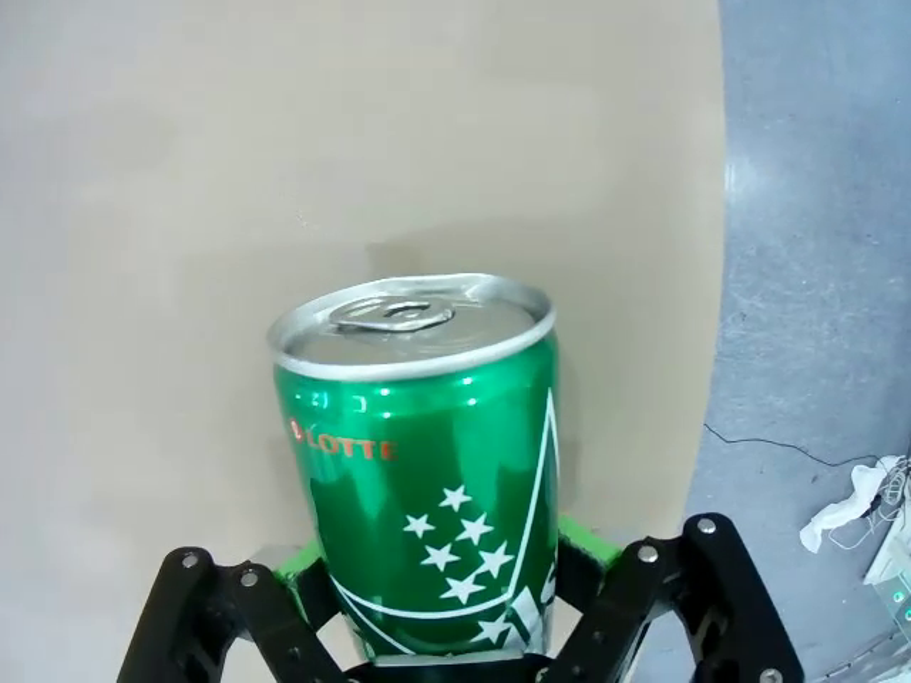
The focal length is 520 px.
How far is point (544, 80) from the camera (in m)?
0.115
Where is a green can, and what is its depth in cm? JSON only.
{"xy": [416, 383], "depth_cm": 8.1}
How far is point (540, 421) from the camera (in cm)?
9.3
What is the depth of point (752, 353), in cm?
107.0
